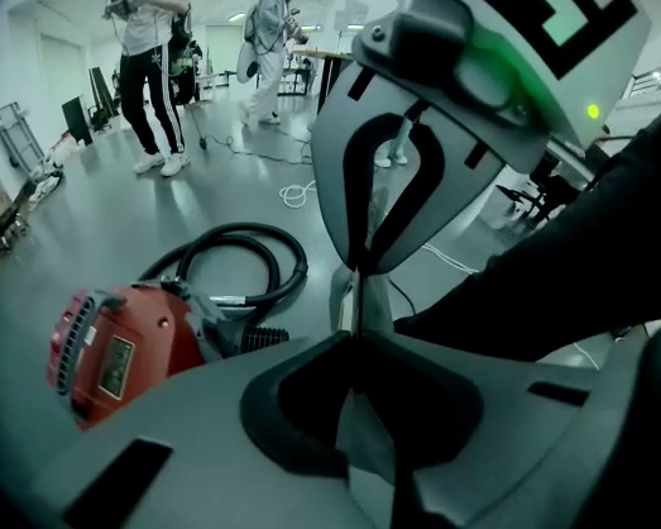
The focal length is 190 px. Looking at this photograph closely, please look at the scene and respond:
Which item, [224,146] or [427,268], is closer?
[427,268]

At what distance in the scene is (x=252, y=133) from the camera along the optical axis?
1.567 m

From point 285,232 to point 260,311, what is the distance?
14.58 inches

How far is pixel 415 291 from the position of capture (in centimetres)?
76.6

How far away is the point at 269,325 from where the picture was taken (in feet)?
2.058

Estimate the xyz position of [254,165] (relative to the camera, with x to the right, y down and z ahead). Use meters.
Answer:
(-0.548, -0.682, 1.201)

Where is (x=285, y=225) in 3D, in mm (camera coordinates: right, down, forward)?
(-222, -184, 905)

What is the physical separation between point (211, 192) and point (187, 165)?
500mm

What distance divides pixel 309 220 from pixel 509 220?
1448 millimetres

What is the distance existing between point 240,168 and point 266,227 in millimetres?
671

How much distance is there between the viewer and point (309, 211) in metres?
0.984

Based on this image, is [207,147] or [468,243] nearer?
[468,243]

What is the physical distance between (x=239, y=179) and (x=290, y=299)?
0.873 meters

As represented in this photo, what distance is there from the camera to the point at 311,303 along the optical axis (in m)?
0.703

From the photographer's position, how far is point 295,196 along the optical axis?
104.2cm

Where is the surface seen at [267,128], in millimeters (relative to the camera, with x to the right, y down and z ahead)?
(-704, -1409, 1691)

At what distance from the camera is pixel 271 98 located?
1.586 metres

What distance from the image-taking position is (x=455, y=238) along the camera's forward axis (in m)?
1.022

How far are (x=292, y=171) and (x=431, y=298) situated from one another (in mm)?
1144

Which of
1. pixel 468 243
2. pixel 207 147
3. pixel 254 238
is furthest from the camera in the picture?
pixel 207 147

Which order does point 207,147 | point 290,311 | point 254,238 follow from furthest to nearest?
point 207,147, point 254,238, point 290,311

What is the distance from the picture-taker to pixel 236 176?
109.8 centimetres
